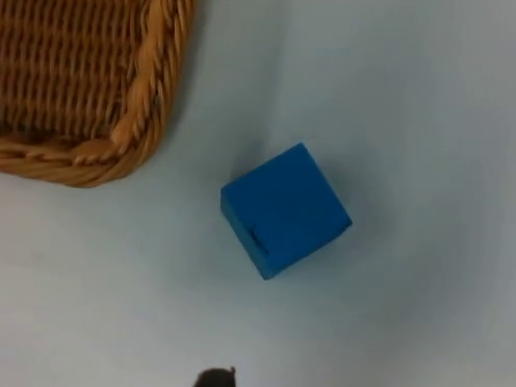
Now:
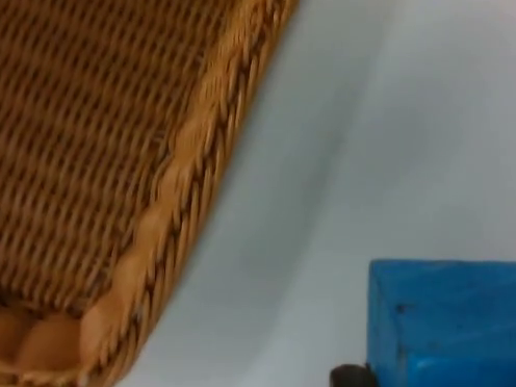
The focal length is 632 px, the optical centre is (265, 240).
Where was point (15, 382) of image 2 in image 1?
[69, 164]
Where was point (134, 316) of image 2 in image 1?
[153, 100]
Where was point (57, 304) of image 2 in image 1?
[86, 133]
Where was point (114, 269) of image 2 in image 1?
[126, 96]
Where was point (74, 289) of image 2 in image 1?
[97, 120]
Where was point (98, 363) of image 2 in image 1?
[133, 139]
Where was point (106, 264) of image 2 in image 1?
[118, 96]
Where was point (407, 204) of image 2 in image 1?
[360, 5]
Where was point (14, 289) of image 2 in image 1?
[47, 129]
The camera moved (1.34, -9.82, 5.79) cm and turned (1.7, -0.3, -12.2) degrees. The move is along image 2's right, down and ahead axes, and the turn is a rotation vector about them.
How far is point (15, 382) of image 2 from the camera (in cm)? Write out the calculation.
Match in image 1: (69, 164)
Lens distortion: small
Corrected for the turn = (69, 164) rotated by (-1.7, 0.3, 12.2) degrees = (92, 144)
Disparity in y = 144 - 382 = -238 px
Pixels from centre = 144 - 240 = -96 px
Depth = (focal length · move down - pixels from centre · move ahead) / disparity = (632 · (-9.82) - (-96) · 5.79) / (-238) = (-6206.24 - (-555.84)) / (-238) = -5650.4 / (-238) = 23.7 cm
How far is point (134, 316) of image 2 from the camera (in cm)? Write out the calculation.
Match in image 1: (153, 100)
Lens distortion: small
Corrected for the turn = (153, 100) rotated by (-1.7, 0.3, 12.2) degrees = (187, 100)
Disparity in y = 100 - 316 = -216 px
Pixels from centre = 100 - 240 = -140 px
Depth = (focal length · move down - pixels from centre · move ahead) / disparity = (632 · (-9.82) - (-140) · 5.79) / (-216) = (-6206.24 - (-810.6)) / (-216) = -5395.64 / (-216) = 25.0 cm
